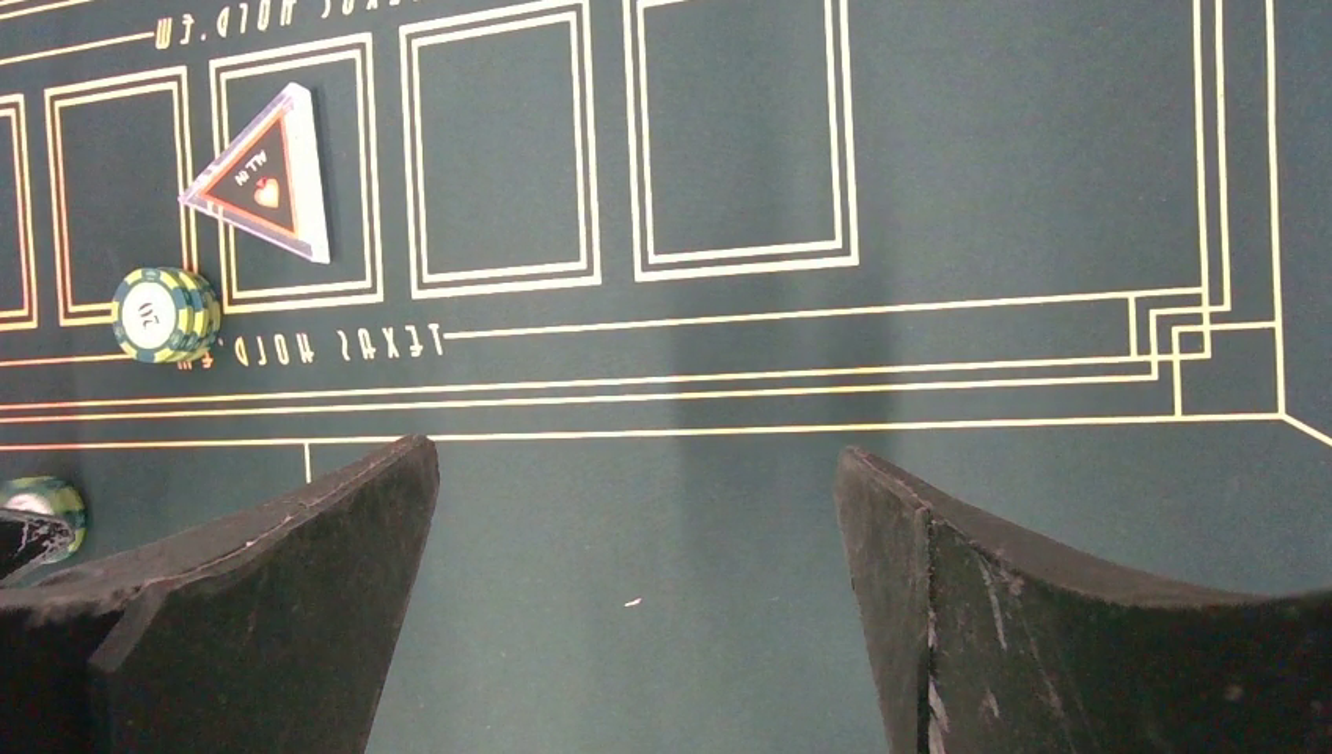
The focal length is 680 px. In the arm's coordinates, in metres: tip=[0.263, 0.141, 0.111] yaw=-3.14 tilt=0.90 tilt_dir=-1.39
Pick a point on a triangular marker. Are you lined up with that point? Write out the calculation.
Triangular marker: pixel (256, 189)
Going straight down, the gripper lands at: (703, 423)
Offset right in the picture ~ -0.179 m
Offset up in the picture ~ 0.093 m
Picture right, in the arm's axes = (cos(yaw), sin(yaw)) = (cos(-3.14), sin(-3.14)) = (-1.000, -0.002)
Picture up, in the arm's axes = (-sin(yaw), cos(yaw)) = (0.002, -1.000)
Move = offset right * picture right + offset up * picture up = -0.179 * (-1.000, -0.002) + 0.093 * (0.002, -1.000) = (0.179, -0.093) m
Goal = tip + move = (0.263, 0.141) + (0.179, -0.093) = (0.442, 0.048) m
Length of the move = sqrt(0.179**2 + (-0.093)**2) = 0.202 m
Lined up (within 0.02 m)? 0.202 >= 0.02, so no
